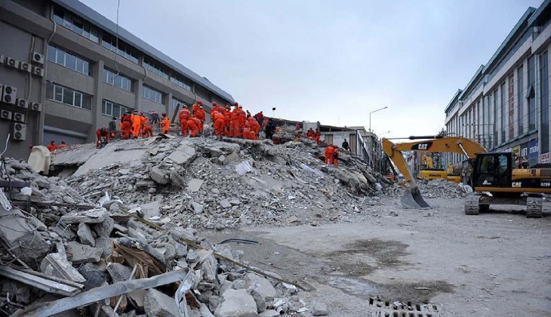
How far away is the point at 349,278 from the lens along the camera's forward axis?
555cm

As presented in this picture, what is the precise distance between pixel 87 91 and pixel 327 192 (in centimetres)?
1978

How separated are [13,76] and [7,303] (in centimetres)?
2355

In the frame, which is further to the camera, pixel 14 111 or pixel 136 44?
pixel 136 44

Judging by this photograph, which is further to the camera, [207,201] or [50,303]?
[207,201]

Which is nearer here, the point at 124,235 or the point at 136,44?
the point at 124,235

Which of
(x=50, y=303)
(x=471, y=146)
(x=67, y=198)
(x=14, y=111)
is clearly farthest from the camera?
(x=14, y=111)

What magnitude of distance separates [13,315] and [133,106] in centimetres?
3021

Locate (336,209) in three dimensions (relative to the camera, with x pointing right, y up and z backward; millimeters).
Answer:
(2395, -2008, -14070)

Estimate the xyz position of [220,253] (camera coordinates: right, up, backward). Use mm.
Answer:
(-863, -1486, -5555)

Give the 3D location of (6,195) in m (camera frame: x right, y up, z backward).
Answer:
(-2.86, -0.40, -3.80)

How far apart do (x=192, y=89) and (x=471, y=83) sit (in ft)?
121

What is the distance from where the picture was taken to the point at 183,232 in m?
5.80

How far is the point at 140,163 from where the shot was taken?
44.5 ft

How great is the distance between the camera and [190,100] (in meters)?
39.2

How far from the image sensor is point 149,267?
380cm

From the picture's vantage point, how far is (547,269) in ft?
19.4

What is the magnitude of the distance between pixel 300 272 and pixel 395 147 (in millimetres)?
11487

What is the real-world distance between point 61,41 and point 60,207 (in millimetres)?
23969

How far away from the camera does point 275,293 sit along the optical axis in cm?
452

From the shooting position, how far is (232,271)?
5.14 m

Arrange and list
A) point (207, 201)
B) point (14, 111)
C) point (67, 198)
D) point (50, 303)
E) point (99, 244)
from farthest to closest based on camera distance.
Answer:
point (14, 111) > point (207, 201) > point (67, 198) > point (99, 244) > point (50, 303)

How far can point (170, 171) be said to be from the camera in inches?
490
